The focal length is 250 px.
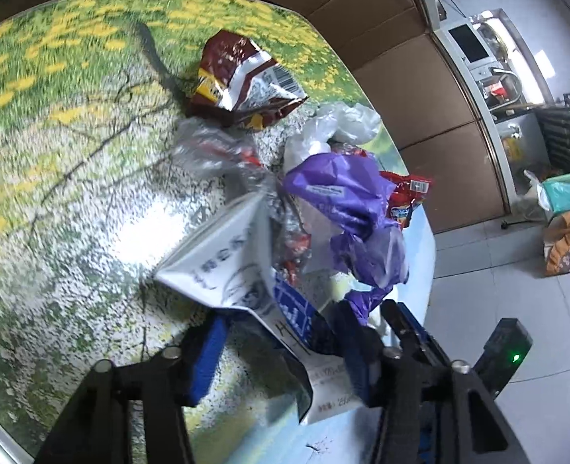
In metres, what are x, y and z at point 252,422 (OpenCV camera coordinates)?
(-0.020, 0.116, 0.115)

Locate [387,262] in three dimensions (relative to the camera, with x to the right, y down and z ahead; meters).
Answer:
(0.055, 0.016, 0.122)

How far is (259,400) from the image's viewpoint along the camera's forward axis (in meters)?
0.123

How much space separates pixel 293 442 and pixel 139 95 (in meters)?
0.258

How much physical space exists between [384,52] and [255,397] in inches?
49.70

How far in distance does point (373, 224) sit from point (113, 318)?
0.468 feet

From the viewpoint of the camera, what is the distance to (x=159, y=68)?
5.10 inches

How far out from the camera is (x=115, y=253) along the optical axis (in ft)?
0.310

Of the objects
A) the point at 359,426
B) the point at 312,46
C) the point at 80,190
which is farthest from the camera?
the point at 312,46

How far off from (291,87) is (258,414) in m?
0.248

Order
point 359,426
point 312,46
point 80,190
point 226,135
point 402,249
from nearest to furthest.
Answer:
point 80,190, point 402,249, point 226,135, point 359,426, point 312,46

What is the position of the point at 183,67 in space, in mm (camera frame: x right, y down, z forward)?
(-76, -126, 144)

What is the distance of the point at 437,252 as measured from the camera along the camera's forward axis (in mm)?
944

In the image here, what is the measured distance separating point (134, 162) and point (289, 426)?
7.62 inches

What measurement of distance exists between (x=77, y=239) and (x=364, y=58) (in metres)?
1.198

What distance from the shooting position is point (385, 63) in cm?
86.1

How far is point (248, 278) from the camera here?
0.112m

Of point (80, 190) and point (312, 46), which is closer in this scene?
point (80, 190)

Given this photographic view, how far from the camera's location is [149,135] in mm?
119

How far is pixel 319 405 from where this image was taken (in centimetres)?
10.2

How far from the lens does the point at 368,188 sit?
135 mm

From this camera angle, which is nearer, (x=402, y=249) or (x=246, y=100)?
(x=402, y=249)

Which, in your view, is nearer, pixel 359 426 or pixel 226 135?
pixel 226 135
